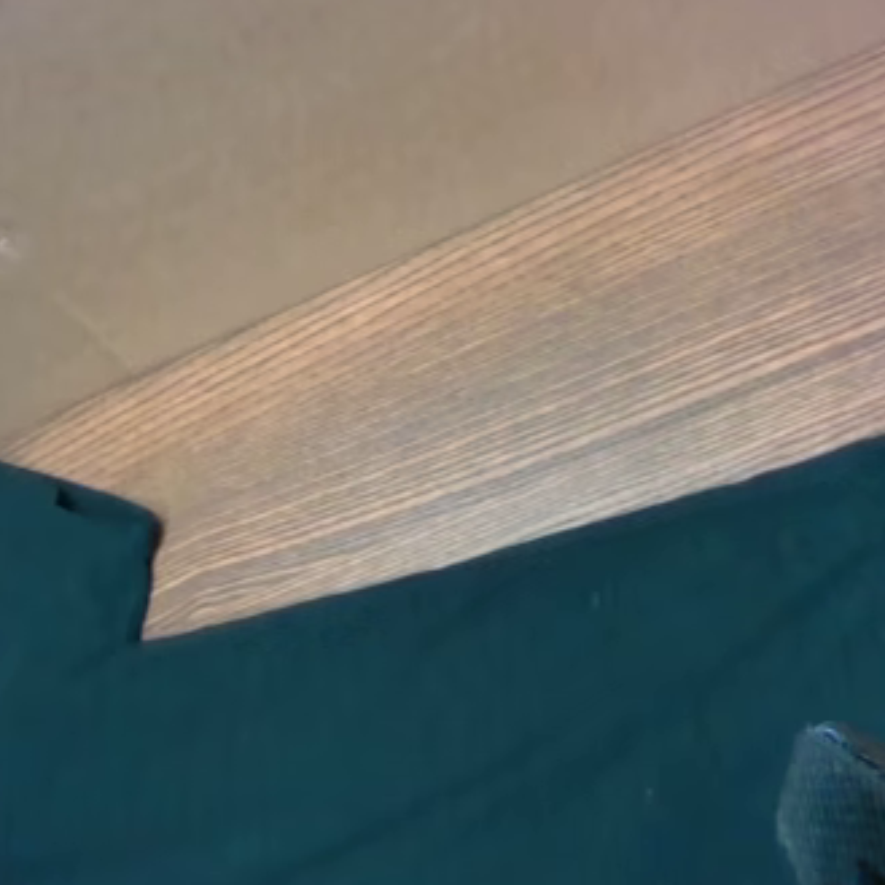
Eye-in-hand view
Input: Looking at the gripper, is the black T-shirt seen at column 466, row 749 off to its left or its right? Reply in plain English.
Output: That's right.
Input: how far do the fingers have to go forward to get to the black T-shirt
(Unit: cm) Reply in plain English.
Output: 20.8 centimetres from the fingertips.
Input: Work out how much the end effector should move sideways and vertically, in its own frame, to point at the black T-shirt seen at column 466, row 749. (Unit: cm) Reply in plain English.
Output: Go 3.6 centimetres right and 19.5 centimetres down.
